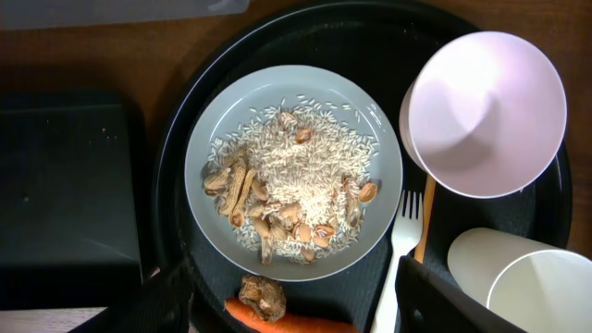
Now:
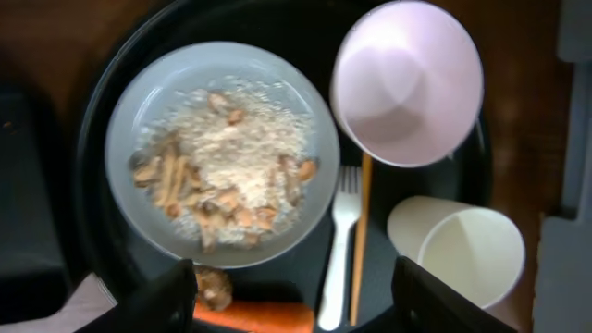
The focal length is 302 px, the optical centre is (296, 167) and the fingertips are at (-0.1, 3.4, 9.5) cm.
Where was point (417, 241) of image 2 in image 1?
[484, 282]
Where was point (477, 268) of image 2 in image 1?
[552, 318]
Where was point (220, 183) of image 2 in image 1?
[284, 198]
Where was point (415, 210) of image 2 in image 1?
[481, 244]
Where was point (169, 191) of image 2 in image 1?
[236, 201]
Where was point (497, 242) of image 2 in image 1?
[578, 291]
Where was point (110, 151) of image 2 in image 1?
[187, 159]
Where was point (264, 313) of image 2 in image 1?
[314, 329]
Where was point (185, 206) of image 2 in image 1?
[248, 217]
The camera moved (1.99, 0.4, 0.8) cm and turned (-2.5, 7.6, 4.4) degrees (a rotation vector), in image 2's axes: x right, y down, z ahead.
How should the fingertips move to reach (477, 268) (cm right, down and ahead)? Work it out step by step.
Match in image 1: (552, 318)
Lens distortion: small
With the camera's turn undone = (552, 318) rotated by (2.5, -7.6, -4.4) degrees = (495, 272)
Parallax in x = 495 - 477 = 18 px
Pixels from centre = 495 - 296 = 199 px
Depth = (focal length * move right - pixels from centre * move ahead) / parallax = (302 * 1.99 - 199 * 0.8) / 18 = (600.98 - 159.2) / 18 = 441.78 / 18 = 24.5 cm
Right of the camera ≈ 14.9 cm
Down from the camera ≈ 8.4 cm
From the fingertips = (right, down, depth) - fingertips = (14.9, 8.4, 24.5) - (-0.1, 3.4, 9.5) = (15.0, 5.0, 15.0) cm
Between the fingers? no
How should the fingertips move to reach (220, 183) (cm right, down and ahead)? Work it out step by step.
Match in image 1: (284, 198)
Lens distortion: small
With the camera's turn undone = (284, 198) rotated by (2.5, -7.6, -4.4) degrees = (246, 187)
Parallax in x = 246 - 220 = 26 px
Pixels from centre = 246 - 296 = -50 px
Depth = (focal length * move right - pixels from centre * move ahead) / parallax = (302 * 1.99 - (-50) * 0.8) / 26 = (600.98 - (-40)) / 26 = 640.98 / 26 = 24.7 cm
Right of the camera = (x - centre x) * depth / focal length = (220 - 296) * 24.7 / 302 = -6.2 cm
Down from the camera = (y - centre y) * depth / focal length = (183 - 167) * 24.7 / 302 = 1.3 cm
From the fingertips = (right, down, depth) - fingertips = (-6.2, 1.3, 24.7) - (-0.1, 3.4, 9.5) = (-6.1, -2.1, 15.2) cm
Between the fingers? no
